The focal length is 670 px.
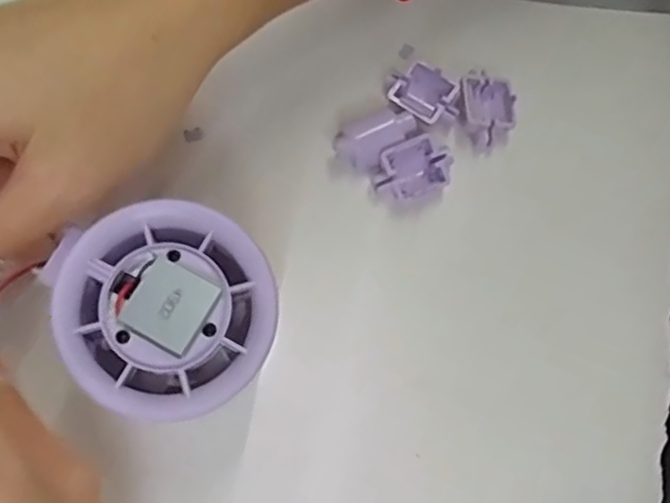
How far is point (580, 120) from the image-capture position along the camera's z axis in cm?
25.8

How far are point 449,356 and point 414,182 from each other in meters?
0.063

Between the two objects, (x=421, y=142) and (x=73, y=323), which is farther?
(x=421, y=142)

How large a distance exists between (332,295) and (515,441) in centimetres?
7.8

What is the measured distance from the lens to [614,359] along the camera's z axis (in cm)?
23.0

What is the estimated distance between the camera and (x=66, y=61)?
0.545 ft

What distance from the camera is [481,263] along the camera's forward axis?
242 millimetres

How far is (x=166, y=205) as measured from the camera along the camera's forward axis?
0.603 feet

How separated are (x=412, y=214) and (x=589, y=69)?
9.0 centimetres

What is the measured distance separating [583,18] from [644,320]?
0.393 ft

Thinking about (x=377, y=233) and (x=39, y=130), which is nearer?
(x=39, y=130)

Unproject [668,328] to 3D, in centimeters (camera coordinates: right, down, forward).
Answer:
(10.9, 2.5, 22.8)

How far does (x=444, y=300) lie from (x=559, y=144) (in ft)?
0.243

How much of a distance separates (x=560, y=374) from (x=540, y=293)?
28 millimetres

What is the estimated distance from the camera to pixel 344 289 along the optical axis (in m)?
0.237

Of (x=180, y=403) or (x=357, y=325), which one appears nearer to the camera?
(x=180, y=403)

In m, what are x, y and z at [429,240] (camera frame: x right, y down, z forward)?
(0.034, -0.004, 0.242)

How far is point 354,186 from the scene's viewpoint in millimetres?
246

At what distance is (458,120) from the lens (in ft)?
0.817

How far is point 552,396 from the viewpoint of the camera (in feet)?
0.752

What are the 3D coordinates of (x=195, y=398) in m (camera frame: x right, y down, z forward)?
(-0.036, 0.038, 0.172)
